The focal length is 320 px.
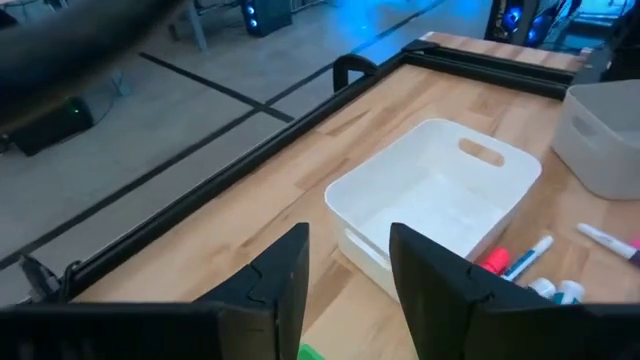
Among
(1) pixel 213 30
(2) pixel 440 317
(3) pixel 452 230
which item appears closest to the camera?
(2) pixel 440 317

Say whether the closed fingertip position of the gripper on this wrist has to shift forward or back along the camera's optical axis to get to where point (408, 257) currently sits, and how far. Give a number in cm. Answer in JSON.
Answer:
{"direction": "back", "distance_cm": 2.2}

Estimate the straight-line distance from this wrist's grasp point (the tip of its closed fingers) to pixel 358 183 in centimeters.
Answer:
26.4

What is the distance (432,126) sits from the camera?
1.310 ft

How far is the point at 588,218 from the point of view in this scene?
14.56 inches

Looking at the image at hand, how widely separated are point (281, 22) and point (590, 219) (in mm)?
3817

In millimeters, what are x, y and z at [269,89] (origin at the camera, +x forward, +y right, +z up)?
(2585, -422, 750)

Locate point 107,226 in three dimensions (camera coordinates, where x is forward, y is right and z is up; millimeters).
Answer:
(1674, -1120, -225)

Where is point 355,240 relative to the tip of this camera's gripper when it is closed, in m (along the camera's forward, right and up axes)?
(0.198, 0.021, -0.035)

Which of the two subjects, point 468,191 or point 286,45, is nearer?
point 468,191

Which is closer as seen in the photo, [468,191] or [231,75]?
[468,191]

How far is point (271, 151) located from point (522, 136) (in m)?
0.386

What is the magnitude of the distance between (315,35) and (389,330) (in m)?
3.484

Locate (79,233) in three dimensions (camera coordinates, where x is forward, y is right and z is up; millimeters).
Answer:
(1659, -1257, -259)

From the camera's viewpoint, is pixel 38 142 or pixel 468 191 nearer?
pixel 468 191

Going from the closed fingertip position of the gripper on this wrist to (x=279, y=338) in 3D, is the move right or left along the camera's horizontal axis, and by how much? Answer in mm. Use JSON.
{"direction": "left", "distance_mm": 18}

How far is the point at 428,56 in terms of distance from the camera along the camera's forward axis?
0.684 metres

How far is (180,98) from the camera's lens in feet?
8.709

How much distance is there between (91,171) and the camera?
204.8 centimetres

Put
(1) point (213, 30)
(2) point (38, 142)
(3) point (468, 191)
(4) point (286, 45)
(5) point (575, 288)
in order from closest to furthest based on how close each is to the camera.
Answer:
(5) point (575, 288) → (3) point (468, 191) → (2) point (38, 142) → (4) point (286, 45) → (1) point (213, 30)

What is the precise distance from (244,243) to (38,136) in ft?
8.912

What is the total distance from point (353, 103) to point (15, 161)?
2.735m

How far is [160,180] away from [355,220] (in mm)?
1810

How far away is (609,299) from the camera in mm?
303

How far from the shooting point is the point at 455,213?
39.5cm

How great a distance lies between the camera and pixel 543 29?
2.143 metres

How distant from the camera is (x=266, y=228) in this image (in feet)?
1.342
